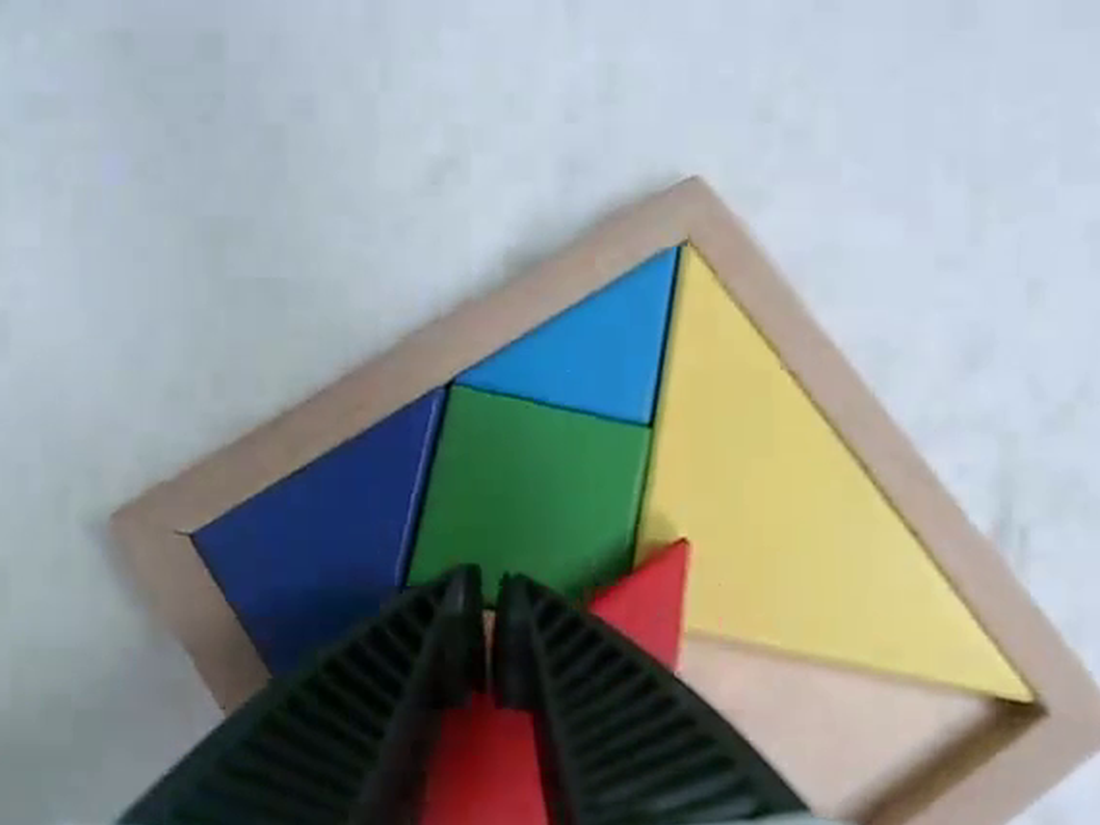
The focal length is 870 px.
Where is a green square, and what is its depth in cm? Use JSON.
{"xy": [532, 492], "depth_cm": 15.5}
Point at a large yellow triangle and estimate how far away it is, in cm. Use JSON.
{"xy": [792, 521], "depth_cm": 15.7}
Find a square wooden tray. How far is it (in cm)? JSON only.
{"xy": [330, 415], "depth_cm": 15.9}
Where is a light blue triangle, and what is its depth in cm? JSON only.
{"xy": [590, 347], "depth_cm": 16.1}
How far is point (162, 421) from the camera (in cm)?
16.3
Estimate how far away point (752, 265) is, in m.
0.167
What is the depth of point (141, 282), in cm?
16.9
